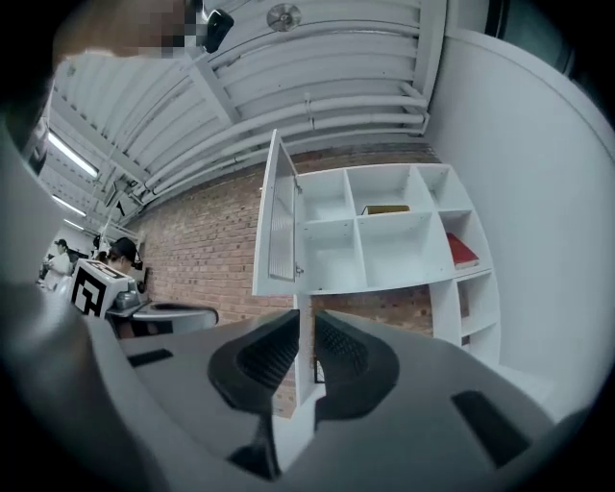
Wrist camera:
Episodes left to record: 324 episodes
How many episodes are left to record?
There are 324 episodes left to record.

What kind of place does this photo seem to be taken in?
It looks like an indoor workshop or lab with a high white ceiling with exposed pipes.

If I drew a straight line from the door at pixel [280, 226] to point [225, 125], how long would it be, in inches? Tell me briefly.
55.1 inches or so.

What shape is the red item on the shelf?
The red item looks flat and roughly rectangular, like a book or folder.

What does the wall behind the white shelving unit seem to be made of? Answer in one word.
Brick

